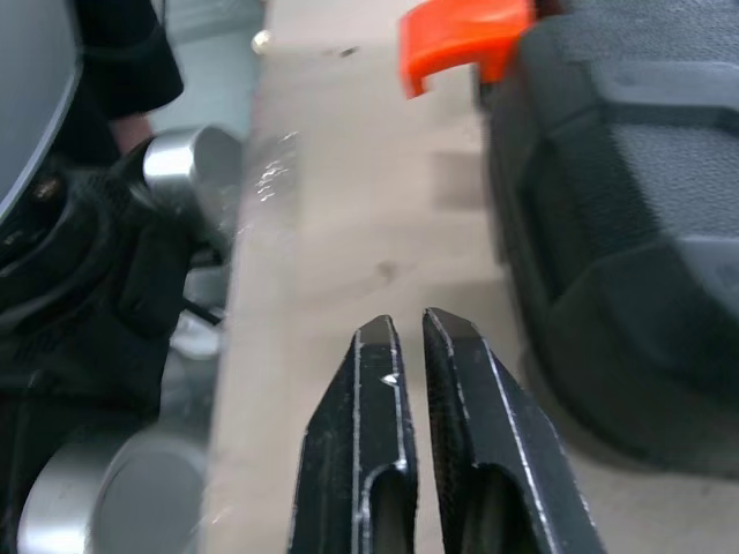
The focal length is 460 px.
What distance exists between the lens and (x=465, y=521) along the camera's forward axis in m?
0.062

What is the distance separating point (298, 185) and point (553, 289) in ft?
0.338

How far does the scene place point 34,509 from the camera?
21.4cm

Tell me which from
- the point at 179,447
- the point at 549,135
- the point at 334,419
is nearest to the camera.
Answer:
the point at 334,419

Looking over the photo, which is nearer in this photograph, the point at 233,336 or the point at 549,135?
the point at 549,135

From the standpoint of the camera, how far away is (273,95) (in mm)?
203

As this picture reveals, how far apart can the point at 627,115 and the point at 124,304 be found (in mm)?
249

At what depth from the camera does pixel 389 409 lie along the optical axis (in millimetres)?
64

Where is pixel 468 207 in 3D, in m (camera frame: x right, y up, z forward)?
(0.036, 0.024, 0.157)

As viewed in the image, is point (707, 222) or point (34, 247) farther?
point (34, 247)

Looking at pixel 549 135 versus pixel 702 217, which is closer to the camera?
pixel 702 217

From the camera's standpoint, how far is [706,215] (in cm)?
8.5

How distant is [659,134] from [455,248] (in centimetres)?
6.6

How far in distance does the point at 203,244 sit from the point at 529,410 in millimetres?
310

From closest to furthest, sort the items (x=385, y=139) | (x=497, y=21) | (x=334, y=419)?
(x=334, y=419) < (x=497, y=21) < (x=385, y=139)

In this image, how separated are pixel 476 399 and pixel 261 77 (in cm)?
19.2

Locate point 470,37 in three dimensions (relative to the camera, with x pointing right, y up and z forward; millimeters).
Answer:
(31, 68, 129)

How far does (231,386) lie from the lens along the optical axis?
13.6cm

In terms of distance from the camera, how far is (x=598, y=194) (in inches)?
3.77

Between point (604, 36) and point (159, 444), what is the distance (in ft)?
0.883

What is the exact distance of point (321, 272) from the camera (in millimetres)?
153

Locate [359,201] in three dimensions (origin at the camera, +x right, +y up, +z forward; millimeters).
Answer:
(-1, 27, 166)

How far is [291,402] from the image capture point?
5.18 inches
